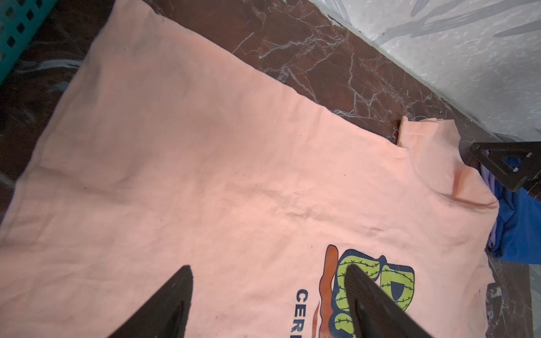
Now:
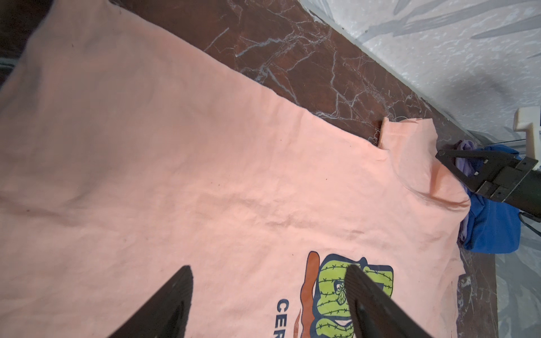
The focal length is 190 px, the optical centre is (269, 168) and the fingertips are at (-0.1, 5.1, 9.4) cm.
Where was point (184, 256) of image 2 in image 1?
[212, 239]
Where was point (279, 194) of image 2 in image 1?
[299, 187]
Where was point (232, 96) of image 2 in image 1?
[256, 94]
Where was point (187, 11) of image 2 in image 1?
[217, 18]
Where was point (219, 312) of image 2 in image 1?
[241, 295]
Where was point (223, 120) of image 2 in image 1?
[248, 115]
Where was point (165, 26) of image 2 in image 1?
[199, 32]
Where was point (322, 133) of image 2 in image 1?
[341, 130]
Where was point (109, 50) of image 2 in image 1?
[153, 52]
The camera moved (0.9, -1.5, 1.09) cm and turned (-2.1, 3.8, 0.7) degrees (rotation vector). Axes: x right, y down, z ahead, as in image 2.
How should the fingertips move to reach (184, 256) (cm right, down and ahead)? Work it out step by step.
Match in image 1: (212, 239)
Lens distortion: small
With the camera's turn undone = (212, 239) rotated by (2.1, -3.8, -0.7) degrees = (200, 233)
Shift in y = 233 - 256 = -23 px
Pixels from centre = 233 - 168 = 65 px
Depth = (focal length * move down - pixels from centre * move ahead) / shift = (190 * (-1.5) - 65 * 1.09) / (-23) = (-285 - 70.85) / (-23) = -355.85 / (-23) = 15.5 cm
Right of the camera ≈ -6.9 cm
Down from the camera ≈ 6.7 cm
From the fingertips = (right, down, depth) - fingertips = (-6.9, 6.7, 15.5) - (-0.1, 5.1, 9.4) = (-6.8, 1.6, 6.1) cm
If I closed now, would that point be between the fingertips? no
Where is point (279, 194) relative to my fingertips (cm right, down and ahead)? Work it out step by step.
Match in image 1: (299, 187)
Lens distortion: small
With the camera's turn undone = (299, 187) rotated by (2.1, -3.8, -0.7) degrees = (286, 180)
Shift in y = 180 - 194 = -14 px
Pixels from centre = 180 - 168 = 12 px
Depth = (focal length * move down - pixels from centre * move ahead) / shift = (190 * (-1.5) - 12 * 1.09) / (-14) = (-285 - 13.08) / (-14) = -298.08 / (-14) = 21.3 cm
Right of the camera = (x - centre x) * depth / focal length = (279 - 269) * 21.3 / 190 = 1.1 cm
Down from the camera = (y - centre y) * depth / focal length = (194 - 168) * 21.3 / 190 = 2.9 cm
From the fingertips = (right, down, depth) - fingertips = (1.1, 2.9, 21.3) - (-0.1, 5.1, 9.4) = (1.2, -2.2, 11.9) cm
If I closed now, would that point be between the fingertips? no
